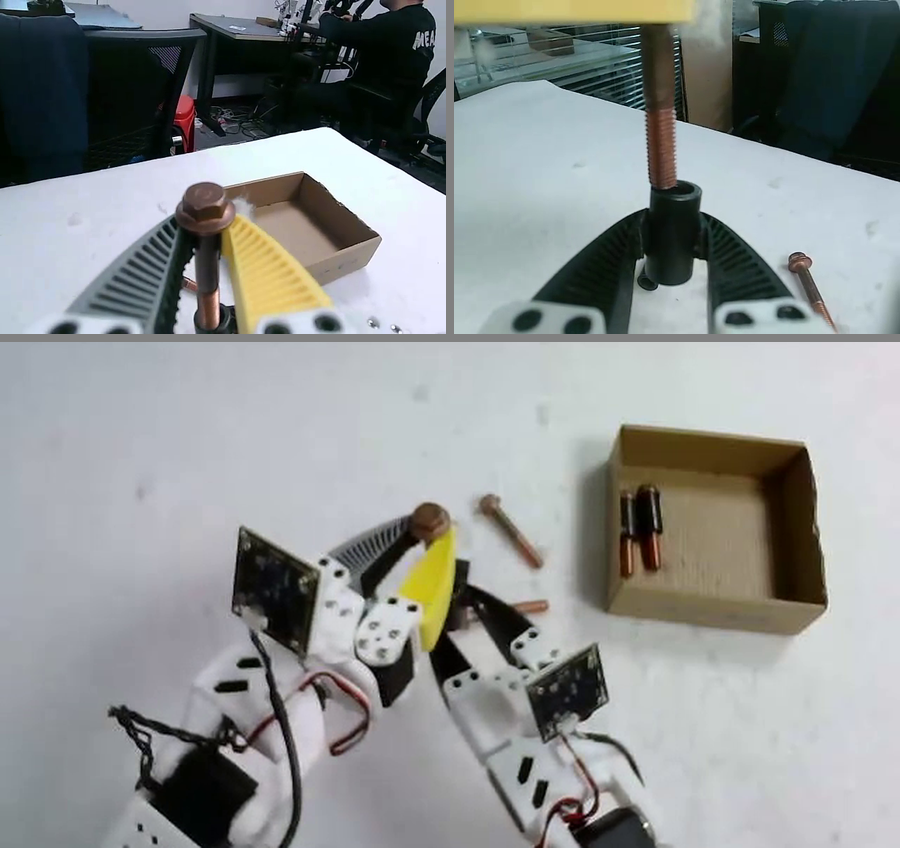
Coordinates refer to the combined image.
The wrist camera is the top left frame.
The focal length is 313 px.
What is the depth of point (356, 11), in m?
1.83
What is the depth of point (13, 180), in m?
0.49
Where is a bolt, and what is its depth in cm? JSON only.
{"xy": [205, 209], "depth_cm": 10.8}
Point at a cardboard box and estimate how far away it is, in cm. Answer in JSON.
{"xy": [341, 254], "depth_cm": 33.6}
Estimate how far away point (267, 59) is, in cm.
238.2
